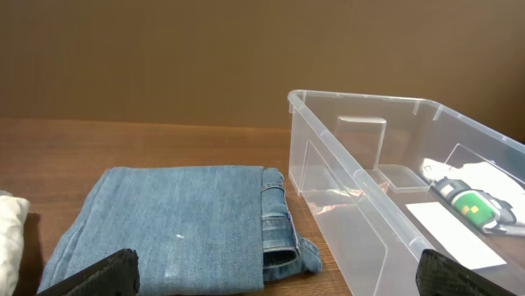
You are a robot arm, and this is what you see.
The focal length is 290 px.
How close are the fingertips to the white garment seen at column 11, row 206, distance-wise? I need it in mm. No need to be exact. -> 344
How far in front of the end effector tip, along its axis, is the container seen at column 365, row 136? I need it in mm. No need to be exact. -> 390
If you want to line up with the container, is it a left or a right move? -> right
